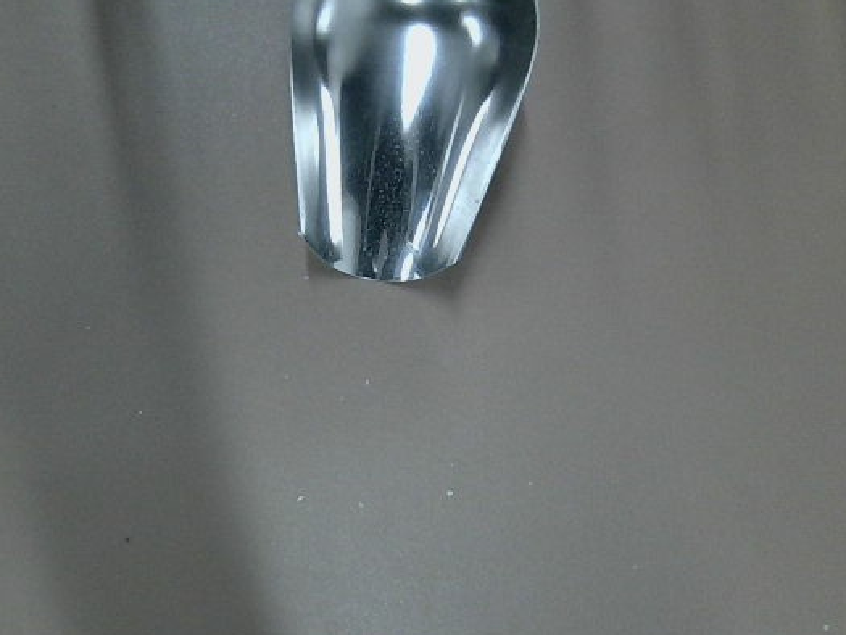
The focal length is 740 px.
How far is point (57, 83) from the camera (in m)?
0.321
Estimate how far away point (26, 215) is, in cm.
32.4
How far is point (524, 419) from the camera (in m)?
0.337
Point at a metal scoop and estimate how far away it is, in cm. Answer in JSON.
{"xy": [410, 120], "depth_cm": 30.4}
